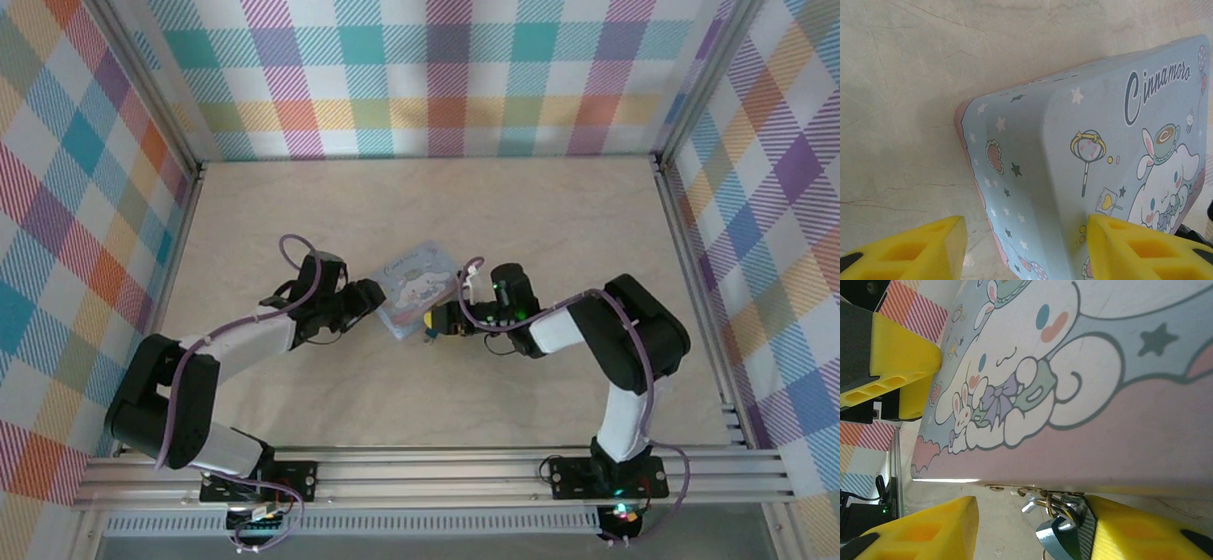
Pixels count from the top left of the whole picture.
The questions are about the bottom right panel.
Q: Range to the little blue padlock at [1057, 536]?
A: Approximately 95 millimetres
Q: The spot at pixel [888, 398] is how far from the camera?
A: Approximately 191 millimetres
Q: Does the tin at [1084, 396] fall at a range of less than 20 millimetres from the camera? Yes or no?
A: No
